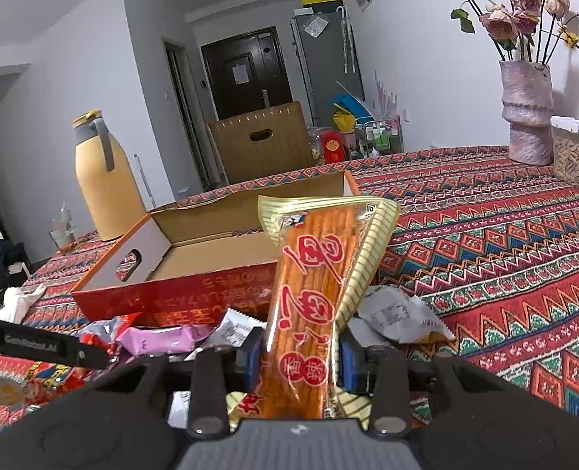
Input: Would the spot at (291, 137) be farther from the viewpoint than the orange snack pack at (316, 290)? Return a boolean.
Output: True
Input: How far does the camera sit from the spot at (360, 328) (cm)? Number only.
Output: 20.1
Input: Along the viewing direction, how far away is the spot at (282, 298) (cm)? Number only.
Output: 13.2
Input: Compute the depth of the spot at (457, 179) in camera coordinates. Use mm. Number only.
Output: 515
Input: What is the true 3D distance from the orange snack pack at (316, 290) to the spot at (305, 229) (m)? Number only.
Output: 0.031
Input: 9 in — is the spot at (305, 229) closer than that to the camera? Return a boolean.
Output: True
